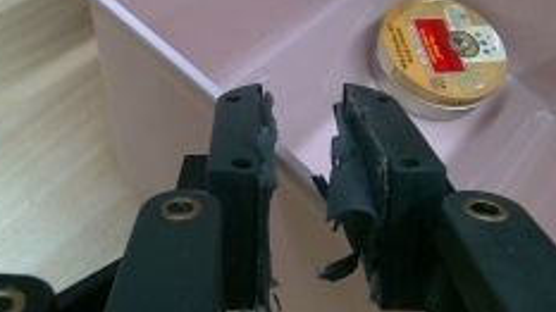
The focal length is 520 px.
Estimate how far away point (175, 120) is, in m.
0.134
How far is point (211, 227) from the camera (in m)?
0.068
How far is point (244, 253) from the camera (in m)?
0.079
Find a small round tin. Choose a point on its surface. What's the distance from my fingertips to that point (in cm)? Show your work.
Where the fingertips would meet: pixel (303, 139), depth ≈ 11.4 cm
Small round tin: pixel (440, 51), depth ≈ 27.0 cm
Ahead = object depth − fingertip depth = 27.0 − 11.4 = 15.6 cm
Right of the fingertips ≈ 8.4 cm
Down from the fingertips ≈ -3.6 cm
Total distance = √(ahead² + right² + down²) = √(15.6² + 8.4² + (-3.6)²) = 18.1 cm
